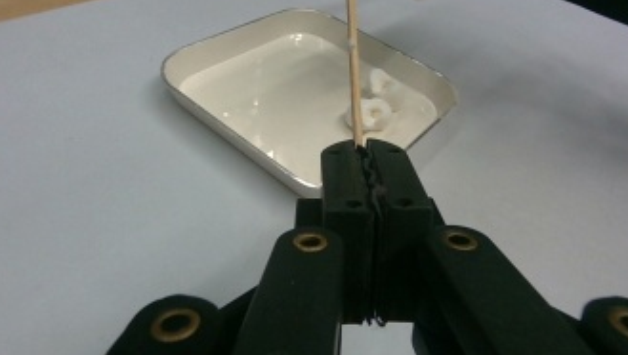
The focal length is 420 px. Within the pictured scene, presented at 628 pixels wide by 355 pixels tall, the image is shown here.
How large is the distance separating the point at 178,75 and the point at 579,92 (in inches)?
12.41

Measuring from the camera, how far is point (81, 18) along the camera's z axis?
0.30m

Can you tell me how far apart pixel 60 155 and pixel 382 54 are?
0.716ft

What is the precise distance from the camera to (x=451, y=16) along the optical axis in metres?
0.40

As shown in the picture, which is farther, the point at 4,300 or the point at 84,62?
the point at 84,62

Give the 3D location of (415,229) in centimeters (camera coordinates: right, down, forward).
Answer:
(1.8, 0.9, 7.5)

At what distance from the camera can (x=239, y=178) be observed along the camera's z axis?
0.22 metres

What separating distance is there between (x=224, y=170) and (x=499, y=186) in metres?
0.16

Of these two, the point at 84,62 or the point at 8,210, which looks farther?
the point at 84,62

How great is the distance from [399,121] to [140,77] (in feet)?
0.56

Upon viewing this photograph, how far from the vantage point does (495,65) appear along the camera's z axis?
13.63 inches

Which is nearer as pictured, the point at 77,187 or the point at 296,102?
the point at 77,187

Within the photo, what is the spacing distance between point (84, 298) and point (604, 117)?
0.36 meters

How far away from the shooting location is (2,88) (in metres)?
0.24

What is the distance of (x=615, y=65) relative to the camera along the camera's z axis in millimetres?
381

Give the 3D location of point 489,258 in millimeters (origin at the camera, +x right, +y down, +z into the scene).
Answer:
(28, 13, 67)

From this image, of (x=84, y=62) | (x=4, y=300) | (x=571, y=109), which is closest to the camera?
(x=4, y=300)

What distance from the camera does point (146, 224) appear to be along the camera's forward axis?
194 mm

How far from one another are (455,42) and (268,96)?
193 millimetres

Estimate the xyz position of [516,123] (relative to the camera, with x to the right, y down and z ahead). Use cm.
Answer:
(14.5, -3.9, 29.3)

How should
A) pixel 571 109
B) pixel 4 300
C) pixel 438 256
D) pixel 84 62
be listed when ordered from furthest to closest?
pixel 571 109 > pixel 84 62 > pixel 4 300 > pixel 438 256

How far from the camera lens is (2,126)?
221 mm

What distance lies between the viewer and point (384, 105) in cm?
25.4
